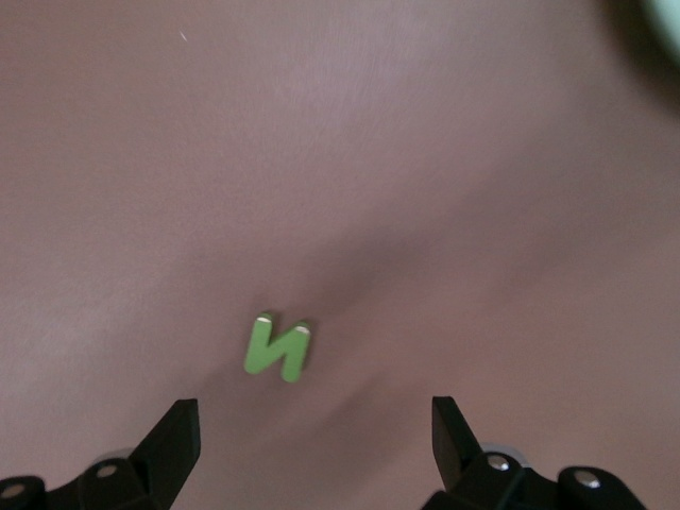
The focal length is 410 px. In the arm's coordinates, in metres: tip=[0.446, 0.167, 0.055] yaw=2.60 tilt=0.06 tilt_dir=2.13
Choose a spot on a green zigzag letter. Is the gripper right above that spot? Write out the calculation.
Green zigzag letter: at (289, 345)
Going straight down, the gripper lands at: (315, 348)
Error right in the image ≈ -0.013 m
Error up in the image ≈ 0.005 m
Image right, in the arm's axes = (cos(yaw), sin(yaw)) = (cos(2.60), sin(2.60)) = (-0.857, 0.516)
Image up, in the arm's axes = (-sin(yaw), cos(yaw)) = (-0.516, -0.857)
Move = error right × image right + error up × image up = -0.013 × (-0.857, 0.516) + 0.005 × (-0.516, -0.857) = (0.009, -0.011) m
New position = tip + move = (0.446, 0.167) + (0.009, -0.011) = (0.455, 0.156) m
Distance to move = √(0.009² + (-0.011)²) = 0.014 m
Lined up (within 0.02 m)? 0.014 < 0.02, so yes
